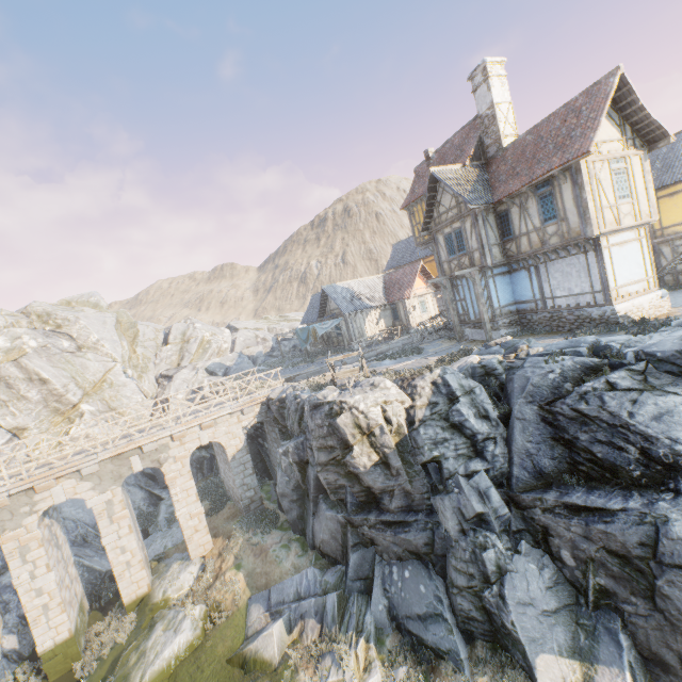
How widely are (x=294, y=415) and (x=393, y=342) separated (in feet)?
45.8

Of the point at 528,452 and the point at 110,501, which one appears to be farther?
the point at 110,501

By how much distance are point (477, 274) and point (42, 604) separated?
24.8m

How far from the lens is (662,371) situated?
31.9 ft

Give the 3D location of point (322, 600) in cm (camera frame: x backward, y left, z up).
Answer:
(-1255, 69, -955)

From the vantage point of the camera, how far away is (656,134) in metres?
14.3

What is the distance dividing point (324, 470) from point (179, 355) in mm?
28317

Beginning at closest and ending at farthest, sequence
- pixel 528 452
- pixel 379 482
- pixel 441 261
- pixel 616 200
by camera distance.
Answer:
pixel 528 452, pixel 379 482, pixel 616 200, pixel 441 261

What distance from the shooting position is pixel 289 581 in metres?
14.1

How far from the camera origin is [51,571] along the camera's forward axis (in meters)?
14.2

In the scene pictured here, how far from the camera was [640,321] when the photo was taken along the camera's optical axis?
13.9m

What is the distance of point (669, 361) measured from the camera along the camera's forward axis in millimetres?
9617

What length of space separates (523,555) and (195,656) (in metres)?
11.9

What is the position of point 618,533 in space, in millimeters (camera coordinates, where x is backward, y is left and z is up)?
(-8750, -7123, -4936)

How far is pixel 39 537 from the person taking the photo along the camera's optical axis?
1410 centimetres

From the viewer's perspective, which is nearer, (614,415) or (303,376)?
(614,415)

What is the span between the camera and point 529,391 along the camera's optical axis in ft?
37.3

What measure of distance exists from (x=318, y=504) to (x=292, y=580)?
3015 millimetres

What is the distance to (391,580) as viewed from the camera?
12375 mm

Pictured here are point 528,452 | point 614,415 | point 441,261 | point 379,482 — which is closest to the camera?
point 614,415

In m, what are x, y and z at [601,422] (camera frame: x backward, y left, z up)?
(-9.90, -7.56, -2.37)

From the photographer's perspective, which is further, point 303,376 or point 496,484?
point 303,376

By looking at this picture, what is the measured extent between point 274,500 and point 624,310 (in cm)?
2007
